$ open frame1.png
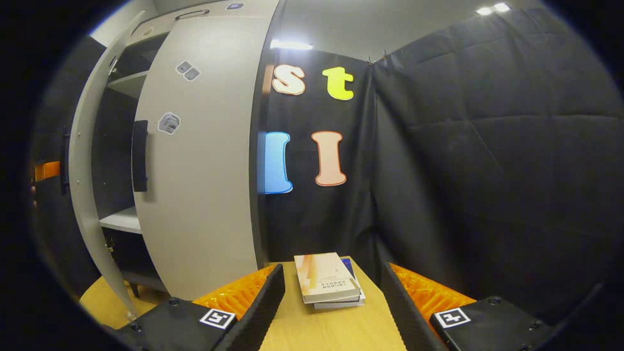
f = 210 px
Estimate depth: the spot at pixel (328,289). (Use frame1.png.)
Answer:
Maybe 517 mm.
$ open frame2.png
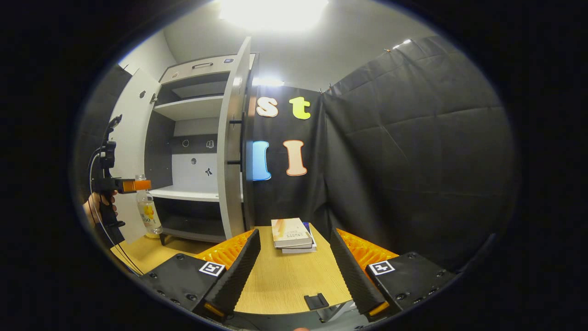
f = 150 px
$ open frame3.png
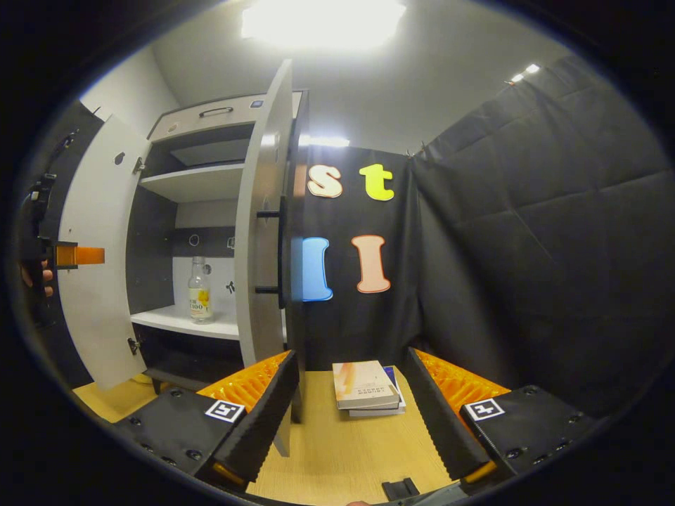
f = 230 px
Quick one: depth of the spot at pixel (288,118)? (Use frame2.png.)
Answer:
Its depth is about 1168 mm.
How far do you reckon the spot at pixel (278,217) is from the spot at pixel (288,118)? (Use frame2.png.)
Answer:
About 914 mm, straight-line.
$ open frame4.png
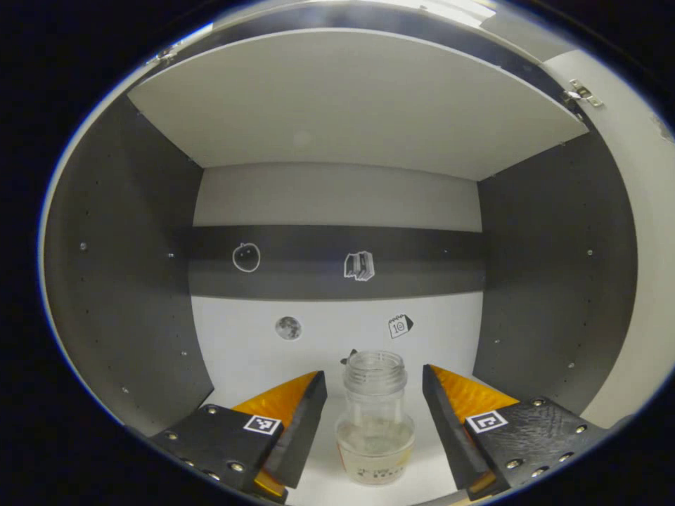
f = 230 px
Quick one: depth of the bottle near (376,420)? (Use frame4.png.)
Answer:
110 mm.
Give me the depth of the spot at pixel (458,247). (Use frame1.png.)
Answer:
Close to 583 mm.
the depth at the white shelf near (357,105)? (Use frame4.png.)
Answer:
Close to 189 mm.
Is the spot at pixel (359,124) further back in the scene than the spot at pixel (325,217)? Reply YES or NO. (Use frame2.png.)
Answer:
NO
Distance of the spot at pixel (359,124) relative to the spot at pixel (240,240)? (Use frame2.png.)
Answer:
Around 996 mm.
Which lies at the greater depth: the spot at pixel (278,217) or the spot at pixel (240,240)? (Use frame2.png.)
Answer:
the spot at pixel (278,217)
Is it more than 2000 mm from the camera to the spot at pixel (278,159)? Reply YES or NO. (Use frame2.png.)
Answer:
NO
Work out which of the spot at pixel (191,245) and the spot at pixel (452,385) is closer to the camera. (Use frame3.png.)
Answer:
The closer one is the spot at pixel (452,385).
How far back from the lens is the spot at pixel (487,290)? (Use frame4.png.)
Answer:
Approximately 333 mm.
